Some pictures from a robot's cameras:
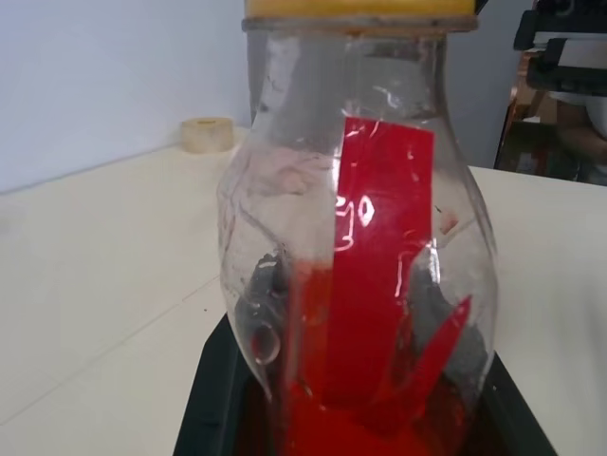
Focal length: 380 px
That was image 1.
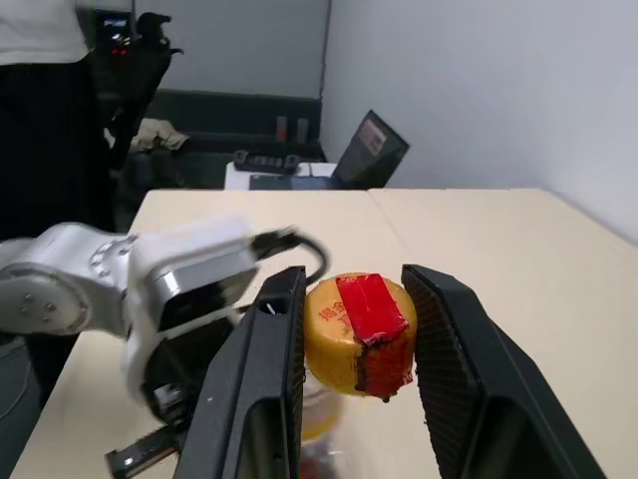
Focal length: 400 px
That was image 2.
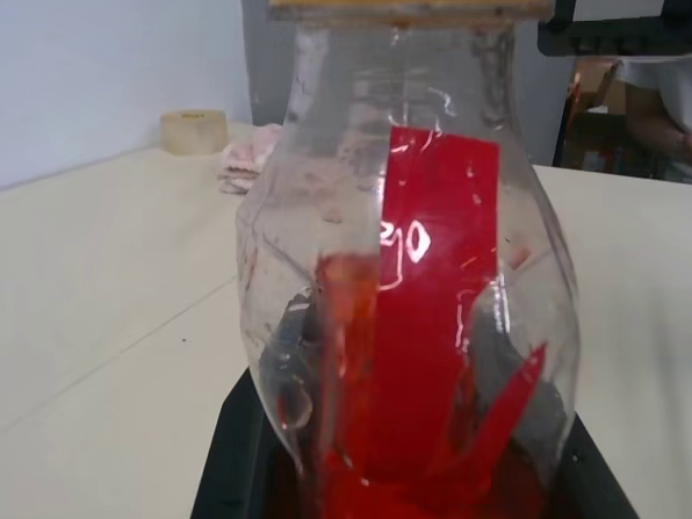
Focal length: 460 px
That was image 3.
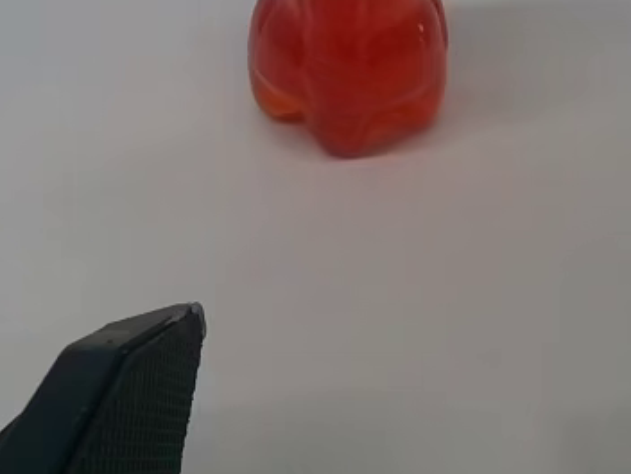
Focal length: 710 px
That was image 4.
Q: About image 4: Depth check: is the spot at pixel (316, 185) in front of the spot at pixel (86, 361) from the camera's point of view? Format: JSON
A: {"estimate": false}
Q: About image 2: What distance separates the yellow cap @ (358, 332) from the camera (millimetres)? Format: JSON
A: {"estimate_mm": 81}
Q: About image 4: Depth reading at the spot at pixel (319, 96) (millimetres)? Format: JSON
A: {"estimate_mm": 191}
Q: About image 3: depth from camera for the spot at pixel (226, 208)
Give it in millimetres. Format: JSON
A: {"estimate_mm": 491}
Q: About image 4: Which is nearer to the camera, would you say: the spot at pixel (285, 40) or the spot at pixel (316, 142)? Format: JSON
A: {"estimate": "spot at pixel (285, 40)"}
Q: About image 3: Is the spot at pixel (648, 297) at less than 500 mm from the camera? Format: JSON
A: {"estimate": true}
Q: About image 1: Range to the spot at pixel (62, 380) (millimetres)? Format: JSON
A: {"estimate_mm": 246}
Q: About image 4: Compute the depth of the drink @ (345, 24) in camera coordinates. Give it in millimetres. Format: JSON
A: {"estimate_mm": 178}
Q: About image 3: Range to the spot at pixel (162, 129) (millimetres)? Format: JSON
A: {"estimate_mm": 686}
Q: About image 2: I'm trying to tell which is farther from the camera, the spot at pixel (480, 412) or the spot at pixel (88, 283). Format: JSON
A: {"estimate": "spot at pixel (88, 283)"}
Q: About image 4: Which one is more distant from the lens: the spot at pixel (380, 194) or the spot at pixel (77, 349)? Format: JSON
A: {"estimate": "spot at pixel (380, 194)"}
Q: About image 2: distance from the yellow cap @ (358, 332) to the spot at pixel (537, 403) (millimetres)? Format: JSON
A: {"estimate_mm": 34}
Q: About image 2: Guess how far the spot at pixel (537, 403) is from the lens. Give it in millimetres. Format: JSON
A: {"estimate_mm": 61}
